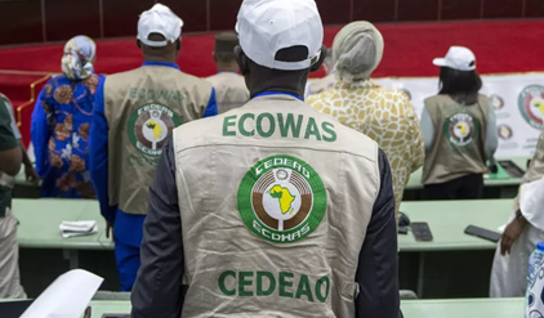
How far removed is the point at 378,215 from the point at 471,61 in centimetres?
262

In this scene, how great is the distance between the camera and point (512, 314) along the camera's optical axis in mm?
2410

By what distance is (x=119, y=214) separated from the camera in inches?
125

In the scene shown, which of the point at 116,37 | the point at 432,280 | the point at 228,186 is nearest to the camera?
the point at 228,186

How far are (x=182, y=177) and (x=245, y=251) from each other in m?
0.19

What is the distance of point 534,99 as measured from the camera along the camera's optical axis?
5.99 meters

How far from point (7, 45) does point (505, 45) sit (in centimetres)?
626

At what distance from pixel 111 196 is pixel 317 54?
5.90 ft

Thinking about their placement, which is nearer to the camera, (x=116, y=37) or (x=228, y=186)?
(x=228, y=186)

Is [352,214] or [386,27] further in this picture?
[386,27]

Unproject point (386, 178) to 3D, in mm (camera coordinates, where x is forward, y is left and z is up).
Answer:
(1548, -227, -38)

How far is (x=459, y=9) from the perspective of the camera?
460 inches

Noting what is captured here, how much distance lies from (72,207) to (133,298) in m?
2.24

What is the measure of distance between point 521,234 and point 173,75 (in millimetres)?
1446

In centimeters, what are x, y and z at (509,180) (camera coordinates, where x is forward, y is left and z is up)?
(429, -131, -12)

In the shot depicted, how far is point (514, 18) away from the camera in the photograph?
12.0 meters

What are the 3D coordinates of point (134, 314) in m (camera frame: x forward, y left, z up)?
(1.54, 0.27, -0.30)

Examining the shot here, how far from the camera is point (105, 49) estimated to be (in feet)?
31.1

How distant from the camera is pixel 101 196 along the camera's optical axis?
321 cm

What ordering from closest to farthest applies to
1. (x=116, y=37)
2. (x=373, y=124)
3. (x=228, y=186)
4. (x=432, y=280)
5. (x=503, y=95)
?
(x=228, y=186) < (x=373, y=124) < (x=432, y=280) < (x=503, y=95) < (x=116, y=37)

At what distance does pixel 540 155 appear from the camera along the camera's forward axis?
2.85 metres

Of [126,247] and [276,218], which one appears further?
[126,247]

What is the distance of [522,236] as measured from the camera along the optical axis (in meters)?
2.82
